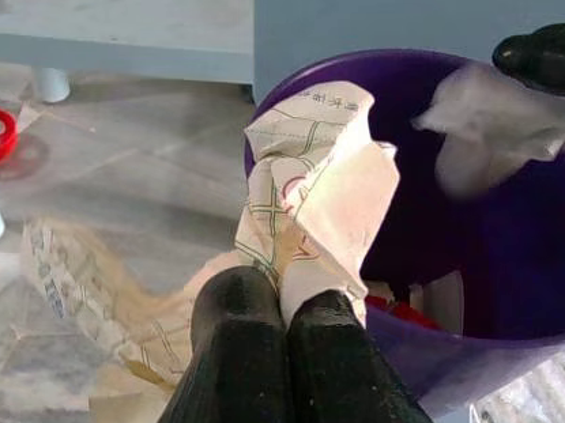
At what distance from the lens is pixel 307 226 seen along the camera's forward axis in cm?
10.5

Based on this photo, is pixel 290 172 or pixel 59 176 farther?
pixel 59 176

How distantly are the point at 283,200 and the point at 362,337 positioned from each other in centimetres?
4.0

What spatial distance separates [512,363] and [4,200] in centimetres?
104.6

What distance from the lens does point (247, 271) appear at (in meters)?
0.09

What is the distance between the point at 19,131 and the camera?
1231 millimetres

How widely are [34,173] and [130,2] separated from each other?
543 mm

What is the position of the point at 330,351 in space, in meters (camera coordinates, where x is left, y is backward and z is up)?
(-0.006, -0.067, -0.017)

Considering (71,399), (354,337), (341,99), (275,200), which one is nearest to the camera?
(354,337)

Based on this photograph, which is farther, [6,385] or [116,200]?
[116,200]

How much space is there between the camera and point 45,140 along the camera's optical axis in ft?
4.00

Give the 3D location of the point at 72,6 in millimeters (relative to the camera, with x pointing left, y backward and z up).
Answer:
(283, -746, 277)

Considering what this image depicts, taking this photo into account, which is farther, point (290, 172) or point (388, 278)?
point (388, 278)

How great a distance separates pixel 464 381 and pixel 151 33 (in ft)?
1.87

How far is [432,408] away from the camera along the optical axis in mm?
388

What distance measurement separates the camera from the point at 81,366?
35.02 inches

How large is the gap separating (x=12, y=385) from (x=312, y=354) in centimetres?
94.3

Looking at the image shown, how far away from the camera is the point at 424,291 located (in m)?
0.63

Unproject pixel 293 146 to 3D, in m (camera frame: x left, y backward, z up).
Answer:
(-0.002, -0.126, 0.014)

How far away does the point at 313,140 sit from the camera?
0.412ft

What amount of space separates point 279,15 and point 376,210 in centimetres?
49.7

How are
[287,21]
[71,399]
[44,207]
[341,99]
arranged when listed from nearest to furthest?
[341,99] → [287,21] → [71,399] → [44,207]

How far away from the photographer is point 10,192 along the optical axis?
3.649 ft
